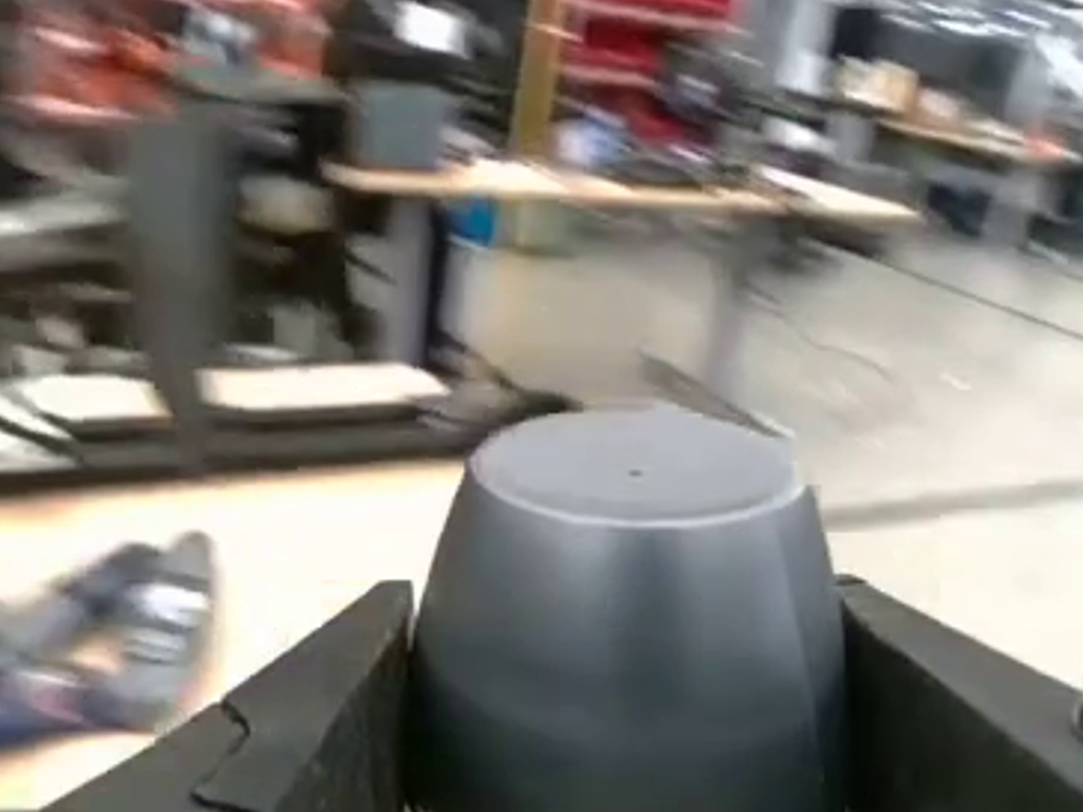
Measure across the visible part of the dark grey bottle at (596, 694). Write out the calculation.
Actual size ≈ 4.0 cm
Opposite edges: (412, 694), (843, 694)
Size in pixels = 843 - 412 = 431 px
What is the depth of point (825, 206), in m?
2.763
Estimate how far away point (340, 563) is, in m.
0.561
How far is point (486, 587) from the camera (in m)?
0.085
